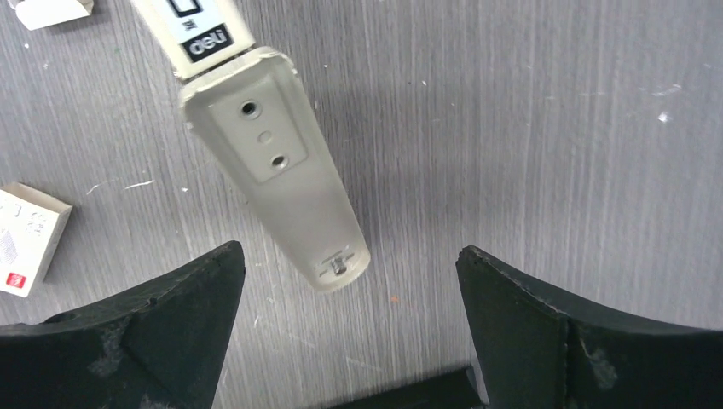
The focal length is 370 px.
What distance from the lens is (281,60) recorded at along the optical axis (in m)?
0.097

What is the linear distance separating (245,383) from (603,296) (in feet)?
0.865

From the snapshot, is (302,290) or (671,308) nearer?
(302,290)

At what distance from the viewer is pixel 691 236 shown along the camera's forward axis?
0.863 ft

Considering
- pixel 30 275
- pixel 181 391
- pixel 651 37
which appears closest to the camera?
pixel 181 391

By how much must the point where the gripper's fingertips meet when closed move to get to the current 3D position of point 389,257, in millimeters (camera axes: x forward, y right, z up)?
(91, 24, -14)

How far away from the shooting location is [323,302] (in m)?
0.244

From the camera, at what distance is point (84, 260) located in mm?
218

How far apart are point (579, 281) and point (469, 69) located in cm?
17.0

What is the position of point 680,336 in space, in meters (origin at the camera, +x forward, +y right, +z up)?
(0.047, 0.042, -0.016)

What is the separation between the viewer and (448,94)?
0.714 ft

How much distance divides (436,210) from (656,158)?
0.153 metres

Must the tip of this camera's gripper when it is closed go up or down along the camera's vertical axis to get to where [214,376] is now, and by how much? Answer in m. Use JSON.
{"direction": "down", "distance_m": 0.037}

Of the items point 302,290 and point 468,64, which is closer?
point 468,64

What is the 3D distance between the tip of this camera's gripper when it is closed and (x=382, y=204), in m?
0.086

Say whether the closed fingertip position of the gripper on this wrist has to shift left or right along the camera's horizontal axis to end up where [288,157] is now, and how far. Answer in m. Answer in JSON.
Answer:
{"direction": "left", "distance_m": 0.019}

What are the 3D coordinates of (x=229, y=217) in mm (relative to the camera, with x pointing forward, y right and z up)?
(222, -77, -5)

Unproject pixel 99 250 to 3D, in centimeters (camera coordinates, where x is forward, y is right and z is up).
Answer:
(21.8, -15.4, -2.4)

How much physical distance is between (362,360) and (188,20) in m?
0.231

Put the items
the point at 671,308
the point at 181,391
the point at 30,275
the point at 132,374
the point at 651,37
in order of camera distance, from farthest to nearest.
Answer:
1. the point at 671,308
2. the point at 651,37
3. the point at 30,275
4. the point at 181,391
5. the point at 132,374

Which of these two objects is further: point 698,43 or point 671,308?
point 671,308

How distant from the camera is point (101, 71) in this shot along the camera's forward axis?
194mm

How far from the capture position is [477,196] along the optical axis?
237mm

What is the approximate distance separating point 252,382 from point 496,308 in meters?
0.205

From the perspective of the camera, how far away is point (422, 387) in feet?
0.863

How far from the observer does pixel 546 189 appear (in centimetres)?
24.1
